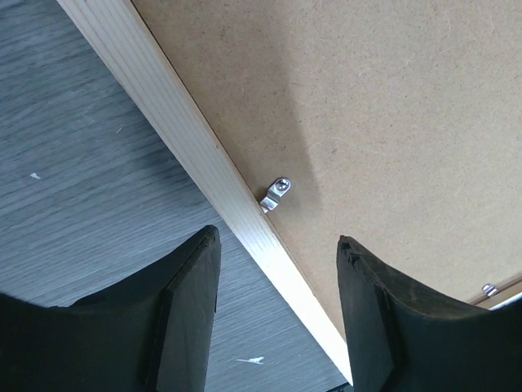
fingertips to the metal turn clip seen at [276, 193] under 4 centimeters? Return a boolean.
true
